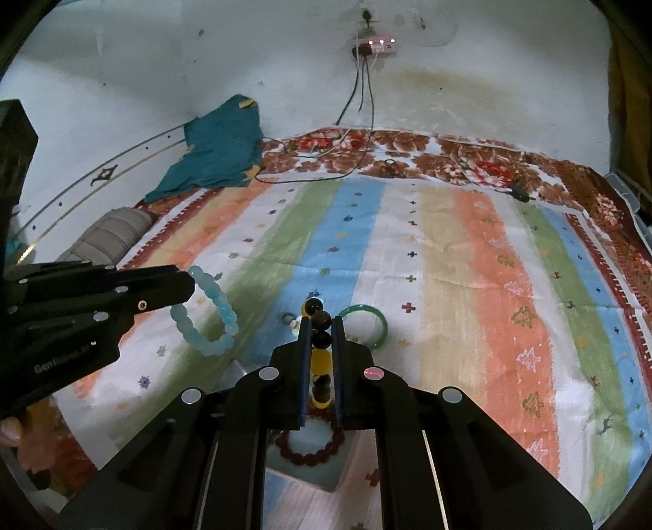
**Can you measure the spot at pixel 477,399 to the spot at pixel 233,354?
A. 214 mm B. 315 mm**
B

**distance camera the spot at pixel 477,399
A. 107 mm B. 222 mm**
B

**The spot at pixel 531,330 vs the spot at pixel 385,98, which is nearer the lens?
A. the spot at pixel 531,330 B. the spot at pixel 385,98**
A

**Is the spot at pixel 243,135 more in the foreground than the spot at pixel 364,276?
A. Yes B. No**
B

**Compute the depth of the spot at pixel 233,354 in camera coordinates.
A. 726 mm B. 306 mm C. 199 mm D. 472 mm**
B

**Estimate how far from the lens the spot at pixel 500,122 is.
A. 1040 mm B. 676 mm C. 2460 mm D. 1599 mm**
B

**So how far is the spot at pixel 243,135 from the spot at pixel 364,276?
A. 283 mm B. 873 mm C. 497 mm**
B

